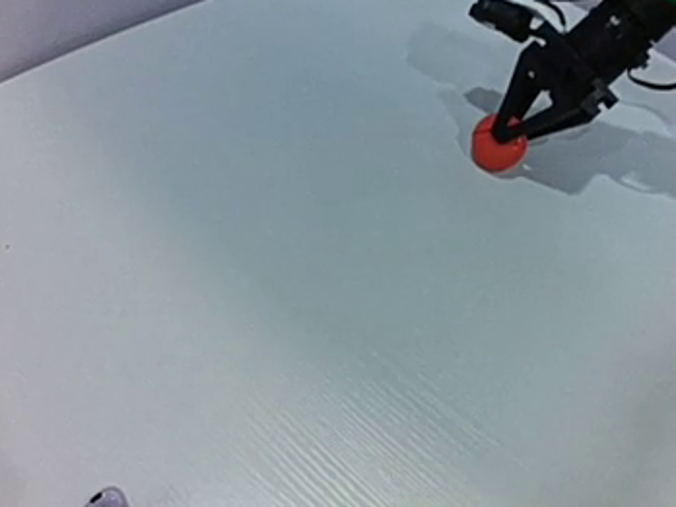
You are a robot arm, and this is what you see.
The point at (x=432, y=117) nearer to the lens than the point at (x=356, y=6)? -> Yes.
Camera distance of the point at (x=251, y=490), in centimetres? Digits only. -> 35.8
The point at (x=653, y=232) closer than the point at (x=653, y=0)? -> No.
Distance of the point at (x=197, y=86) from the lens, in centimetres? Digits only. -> 59.5
